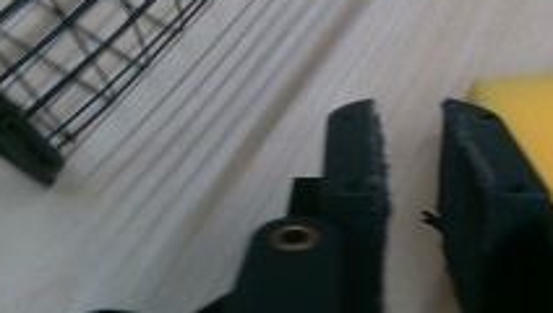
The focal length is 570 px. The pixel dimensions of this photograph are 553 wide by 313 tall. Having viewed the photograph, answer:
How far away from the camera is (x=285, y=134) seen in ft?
0.48

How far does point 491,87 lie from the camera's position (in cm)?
10.8

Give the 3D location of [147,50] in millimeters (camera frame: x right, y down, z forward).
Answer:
(-34, -28, 156)

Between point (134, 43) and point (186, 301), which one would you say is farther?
point (134, 43)

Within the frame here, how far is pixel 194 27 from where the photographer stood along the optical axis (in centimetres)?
15.8

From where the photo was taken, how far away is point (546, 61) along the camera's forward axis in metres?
0.15

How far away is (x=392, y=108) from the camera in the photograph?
14.7cm

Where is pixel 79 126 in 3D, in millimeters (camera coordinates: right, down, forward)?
(-48, -8, 148)

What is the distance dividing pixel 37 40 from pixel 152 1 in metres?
0.03

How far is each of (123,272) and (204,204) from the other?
0.02 m

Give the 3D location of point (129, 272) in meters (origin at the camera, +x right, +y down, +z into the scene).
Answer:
(-0.032, 0.026, 0.135)

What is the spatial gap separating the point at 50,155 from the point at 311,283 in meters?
0.09

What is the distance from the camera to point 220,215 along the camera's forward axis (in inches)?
5.48

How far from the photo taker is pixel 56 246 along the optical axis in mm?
138

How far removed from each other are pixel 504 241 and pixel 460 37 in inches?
3.74

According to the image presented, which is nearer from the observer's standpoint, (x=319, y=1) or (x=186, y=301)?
(x=186, y=301)

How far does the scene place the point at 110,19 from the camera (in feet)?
0.52

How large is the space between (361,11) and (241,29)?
3.4 cm

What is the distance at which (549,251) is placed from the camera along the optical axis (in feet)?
0.22

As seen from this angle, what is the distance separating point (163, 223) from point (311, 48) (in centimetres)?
5.9
